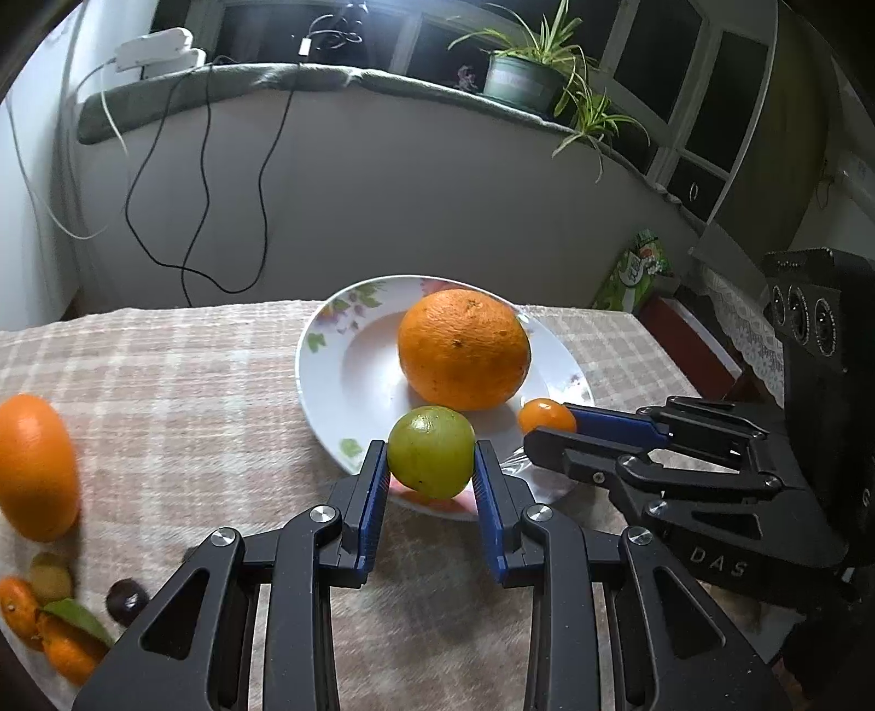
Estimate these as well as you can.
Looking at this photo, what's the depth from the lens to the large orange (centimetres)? About 15.9 centimetres.
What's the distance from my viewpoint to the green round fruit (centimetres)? About 10.8 centimetres.
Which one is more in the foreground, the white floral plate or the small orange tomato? The small orange tomato.
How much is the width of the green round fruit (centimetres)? About 3.0 centimetres.
